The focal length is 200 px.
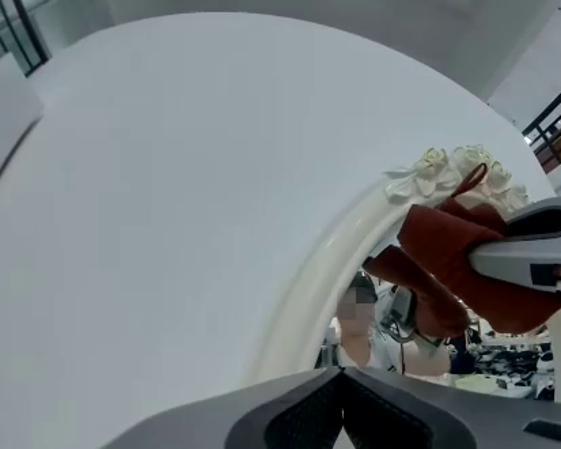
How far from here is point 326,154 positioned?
0.22 metres

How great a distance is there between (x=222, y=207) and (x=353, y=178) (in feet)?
0.42

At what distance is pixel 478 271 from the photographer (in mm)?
108

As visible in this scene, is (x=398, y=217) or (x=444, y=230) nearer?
(x=444, y=230)

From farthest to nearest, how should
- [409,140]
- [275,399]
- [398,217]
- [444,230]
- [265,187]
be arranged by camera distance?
1. [409,140]
2. [265,187]
3. [398,217]
4. [444,230]
5. [275,399]

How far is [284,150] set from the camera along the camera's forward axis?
0.23 metres

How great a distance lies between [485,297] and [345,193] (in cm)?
15.8

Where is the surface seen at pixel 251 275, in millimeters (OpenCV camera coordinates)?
(-23, 39, 158)

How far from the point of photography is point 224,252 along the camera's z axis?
6.75 inches

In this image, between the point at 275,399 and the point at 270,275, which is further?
the point at 270,275

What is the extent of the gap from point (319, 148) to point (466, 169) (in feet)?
0.59

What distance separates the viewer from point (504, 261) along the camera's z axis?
0.276ft

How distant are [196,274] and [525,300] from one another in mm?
258

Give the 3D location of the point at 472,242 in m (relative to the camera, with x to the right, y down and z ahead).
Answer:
(0.145, 0.008, 0.113)

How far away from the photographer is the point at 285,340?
128 mm

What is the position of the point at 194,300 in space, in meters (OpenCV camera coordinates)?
(-0.068, 0.055, 0.154)

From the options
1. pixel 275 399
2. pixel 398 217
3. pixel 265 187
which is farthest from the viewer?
pixel 265 187

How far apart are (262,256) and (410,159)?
20.6 centimetres

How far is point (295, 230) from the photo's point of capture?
0.17 metres

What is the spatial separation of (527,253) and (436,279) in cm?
8.0

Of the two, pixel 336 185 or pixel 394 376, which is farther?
pixel 336 185

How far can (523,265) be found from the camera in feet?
0.23

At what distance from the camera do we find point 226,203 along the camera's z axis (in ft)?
0.64
